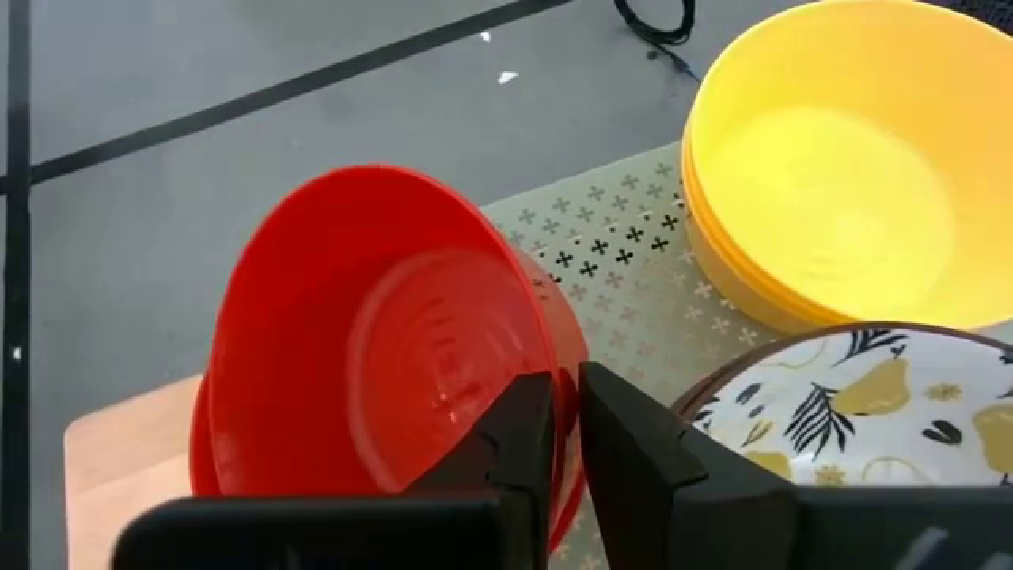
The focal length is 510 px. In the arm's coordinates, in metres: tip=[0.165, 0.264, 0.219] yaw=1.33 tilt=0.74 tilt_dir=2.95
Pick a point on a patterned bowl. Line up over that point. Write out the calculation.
Patterned bowl: at (860, 404)
Where the gripper would land: (557, 379)
Error right in the image: about 0.090 m
Error up in the image: about 0.002 m
Image right, in the arm's axes = (cos(yaw), sin(yaw)) = (cos(1.33), sin(1.33)) = (0.238, 0.971)
Image up, in the arm's axes = (-sin(yaw), cos(yaw)) = (-0.971, 0.238)
Move = error right * image right + error up * image up = 0.090 * (0.238, 0.971) + 0.002 * (-0.971, 0.238) = (0.019, 0.088) m
New position = tip + move = (0.165, 0.264) + (0.019, 0.088) = (0.184, 0.352) m
Distance to move = sqrt(0.019^2 + 0.088^2) = 0.090 m
Already lined up (within 0.02 m)? 0.090 >= 0.02, so no
